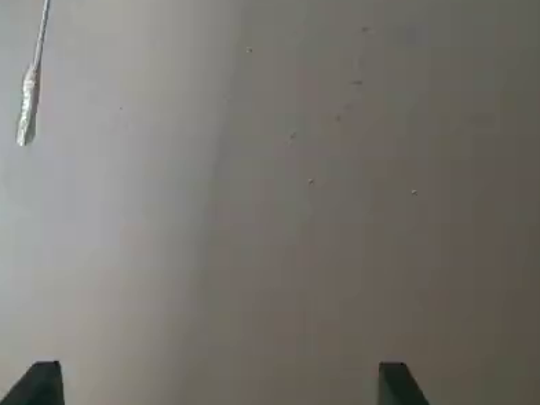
distance from camera to the spot at column 378, row 143? -> That's 584 mm.
Please estimate how far the spot at column 102, row 178 lies from the spot at column 378, row 143. -> Somewhere around 308 mm.
What is the distance between the camera and the spot at column 356, row 245? -> The camera is 606 mm from the spot at column 356, row 245.
Between the spot at column 174, row 121 and the spot at column 59, row 127, what's the distance? -> That's roughly 129 mm.
